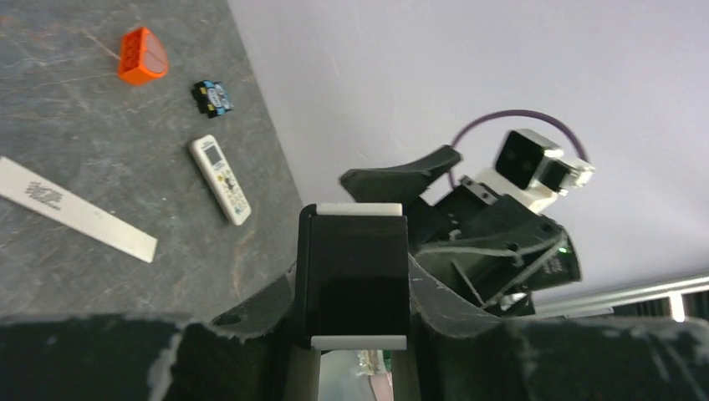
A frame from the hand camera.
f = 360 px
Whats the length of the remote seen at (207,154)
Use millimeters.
130 mm

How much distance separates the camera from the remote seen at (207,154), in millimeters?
488 mm

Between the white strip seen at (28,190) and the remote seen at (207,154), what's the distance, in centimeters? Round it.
22 cm

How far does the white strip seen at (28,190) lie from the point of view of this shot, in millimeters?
281 mm

